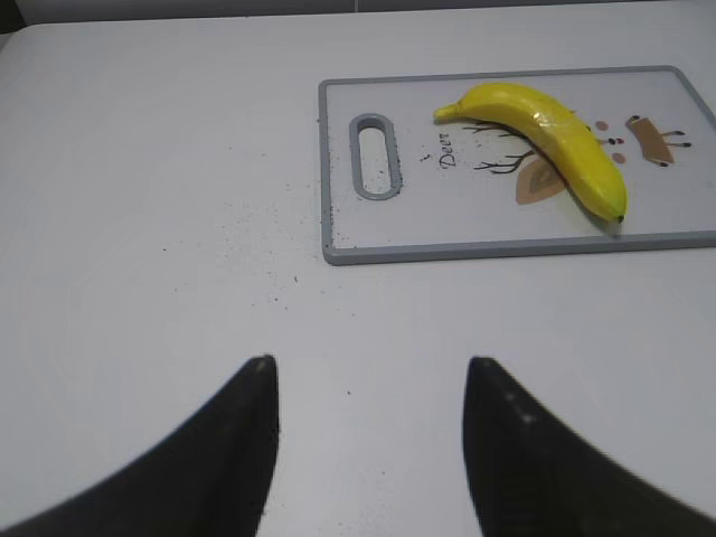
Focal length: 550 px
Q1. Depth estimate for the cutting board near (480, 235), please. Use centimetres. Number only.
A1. 42.2

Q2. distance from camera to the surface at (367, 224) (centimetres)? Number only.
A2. 43.4

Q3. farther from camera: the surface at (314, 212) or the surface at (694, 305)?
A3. surface at (314, 212)

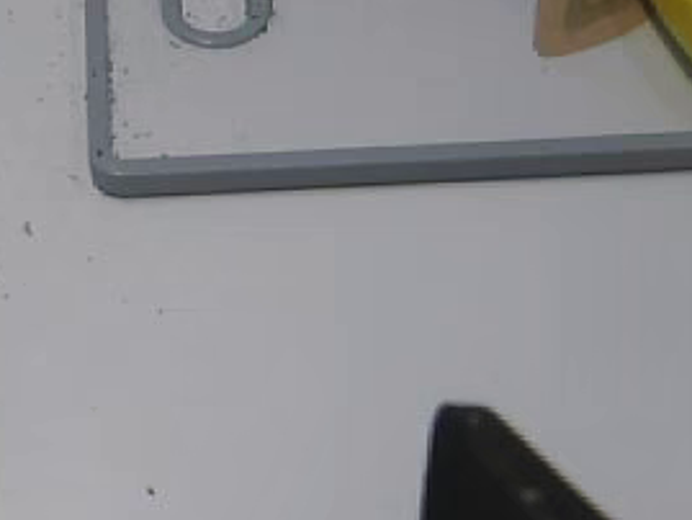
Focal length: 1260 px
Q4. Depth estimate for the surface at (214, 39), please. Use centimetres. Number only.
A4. 44.3

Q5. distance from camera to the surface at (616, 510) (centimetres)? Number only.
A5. 36.1

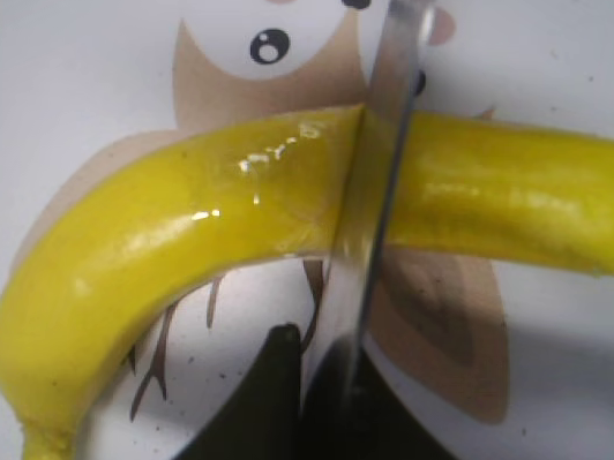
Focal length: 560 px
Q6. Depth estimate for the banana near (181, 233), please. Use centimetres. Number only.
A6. 11.4

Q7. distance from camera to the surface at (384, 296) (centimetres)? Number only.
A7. 14.5

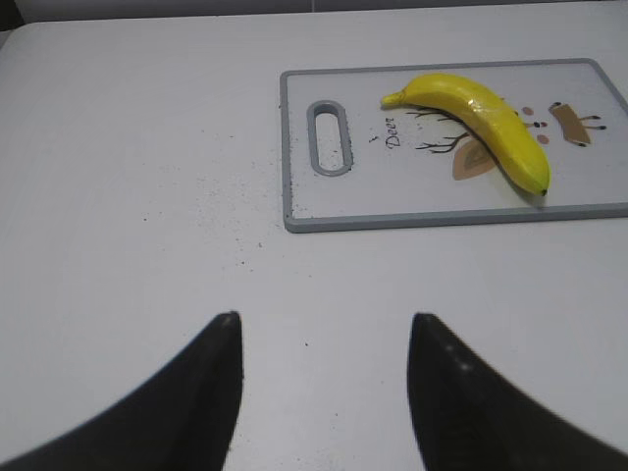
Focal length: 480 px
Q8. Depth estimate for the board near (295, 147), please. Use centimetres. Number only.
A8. 47.7

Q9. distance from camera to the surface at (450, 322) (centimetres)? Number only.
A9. 35.8

